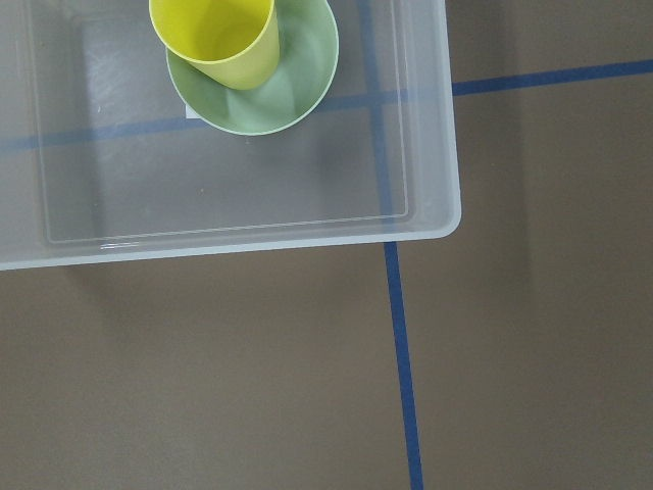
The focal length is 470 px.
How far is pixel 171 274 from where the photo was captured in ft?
1.244

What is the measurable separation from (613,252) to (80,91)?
1.434 feet

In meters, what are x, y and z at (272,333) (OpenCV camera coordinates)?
(-0.043, 0.068, 0.378)

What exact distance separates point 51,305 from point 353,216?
0.835ft

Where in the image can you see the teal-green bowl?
(297, 82)

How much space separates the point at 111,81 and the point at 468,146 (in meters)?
0.286

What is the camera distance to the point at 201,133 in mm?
374

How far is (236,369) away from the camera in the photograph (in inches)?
14.95

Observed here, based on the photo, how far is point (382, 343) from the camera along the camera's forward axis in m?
0.374

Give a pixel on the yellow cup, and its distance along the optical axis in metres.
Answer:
(216,36), 0.360 metres

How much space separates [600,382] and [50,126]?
47.9 centimetres

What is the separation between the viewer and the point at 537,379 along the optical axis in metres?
0.371

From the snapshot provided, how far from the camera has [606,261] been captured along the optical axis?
1.199 ft

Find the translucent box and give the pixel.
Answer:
(430, 221)

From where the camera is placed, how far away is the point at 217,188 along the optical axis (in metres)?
0.375

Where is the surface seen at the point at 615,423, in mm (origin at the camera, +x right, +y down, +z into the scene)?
(226, 137, 370)

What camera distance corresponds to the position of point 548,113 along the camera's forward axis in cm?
36.4
